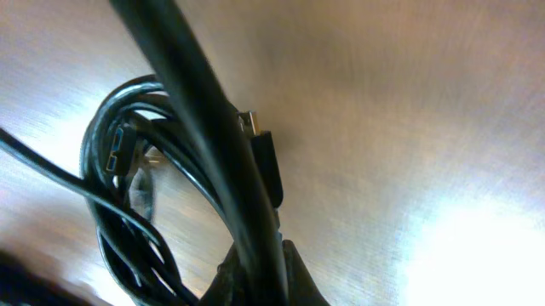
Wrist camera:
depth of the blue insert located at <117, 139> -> 0.127 m
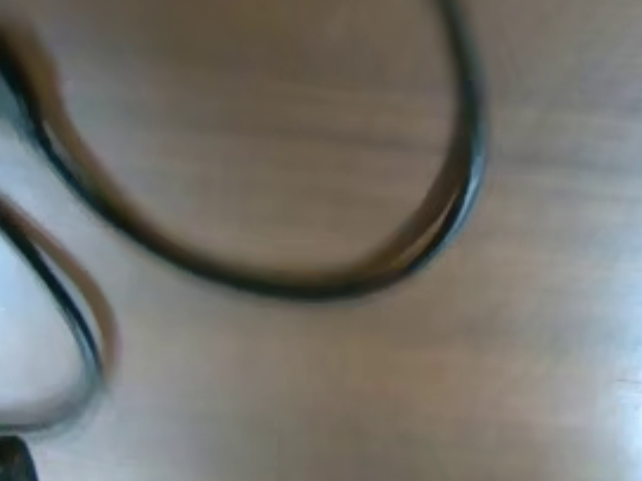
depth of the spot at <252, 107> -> 0.230 m
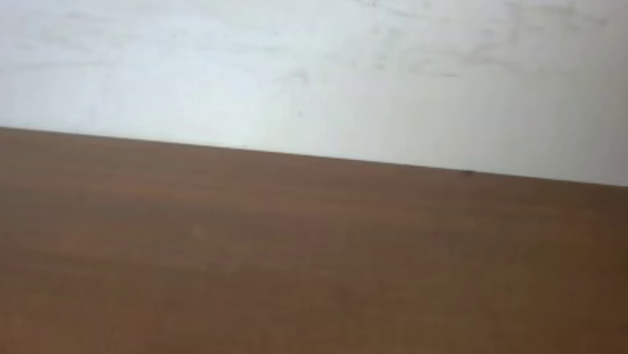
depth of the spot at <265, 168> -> 0.598 m
